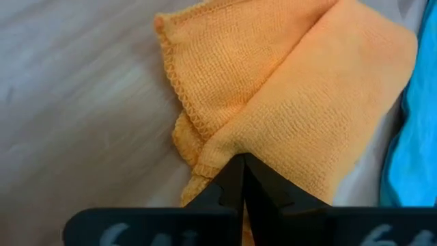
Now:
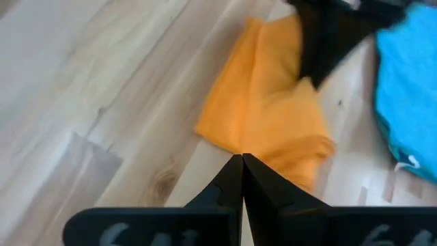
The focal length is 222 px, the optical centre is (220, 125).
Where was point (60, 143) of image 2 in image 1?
out of view
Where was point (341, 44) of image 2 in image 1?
moved
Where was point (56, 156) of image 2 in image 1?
out of view
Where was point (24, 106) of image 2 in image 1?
out of view
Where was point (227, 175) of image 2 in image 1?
on the gripper
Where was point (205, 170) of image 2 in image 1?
hidden
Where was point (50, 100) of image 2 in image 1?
out of view
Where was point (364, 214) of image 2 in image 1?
on the gripper
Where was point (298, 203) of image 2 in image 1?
on the gripper
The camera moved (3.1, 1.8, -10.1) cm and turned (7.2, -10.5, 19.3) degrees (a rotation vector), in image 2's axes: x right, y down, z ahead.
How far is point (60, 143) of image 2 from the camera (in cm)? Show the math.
In image 1: out of view, so can't triangulate
Depth ≈ 15.4 cm
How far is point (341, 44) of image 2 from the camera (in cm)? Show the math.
In image 1: it moved, so can't triangulate
Depth ≈ 15.4 cm
